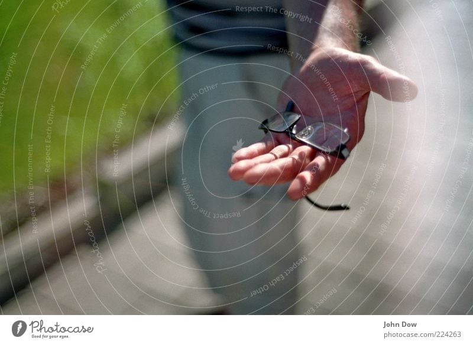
Query: Depth to the eyeglass frame, please. Use centimetres.
Result: About 87.4 cm from the camera.
Query: What's the camera's distance to the eyeglasses? Use centimetres.
Result: Approximately 87.1 cm.
